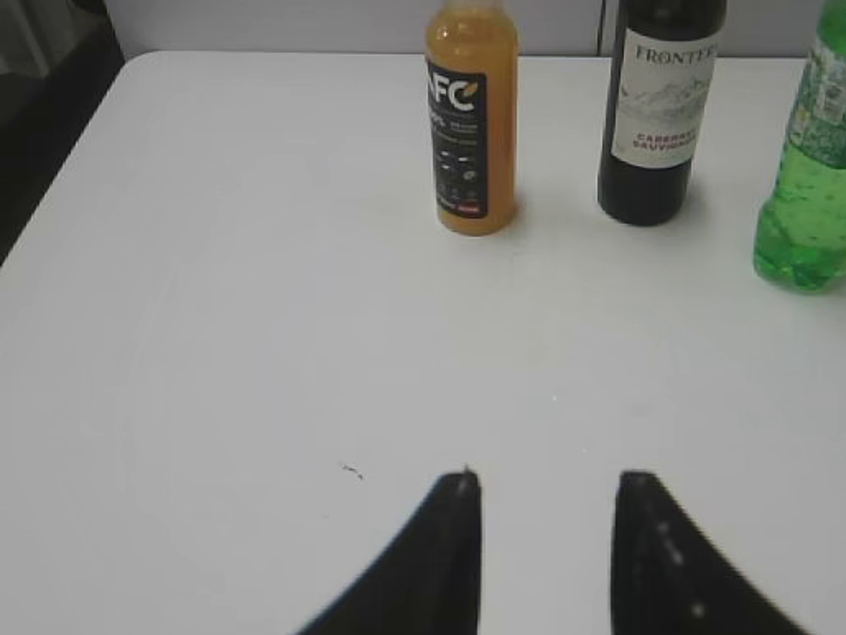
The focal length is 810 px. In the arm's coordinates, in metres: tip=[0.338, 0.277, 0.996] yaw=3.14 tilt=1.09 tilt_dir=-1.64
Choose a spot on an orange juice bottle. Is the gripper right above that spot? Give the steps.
Orange juice bottle: at (473, 45)
Where the gripper would land: below the image
Offset right in the image ~ -0.020 m
Offset up in the image ~ 0.348 m
Image right, in the arm's axes = (cos(yaw), sin(yaw)) = (cos(3.14), sin(3.14)) = (-1.000, 0.002)
Image up, in the arm's axes = (-sin(yaw), cos(yaw)) = (-0.002, -1.000)
Move = offset right * image right + offset up * image up = -0.020 * (-1.000, 0.002) + 0.348 * (-0.002, -1.000) = (0.019, -0.348) m
Target = tip + move = (0.338, 0.277) + (0.019, -0.348) = (0.357, -0.071) m
Length of the move = sqrt(0.019**2 + (-0.348)**2) = 0.349 m
Lined up (within 0.02 m)? 0.349 >= 0.02, so no
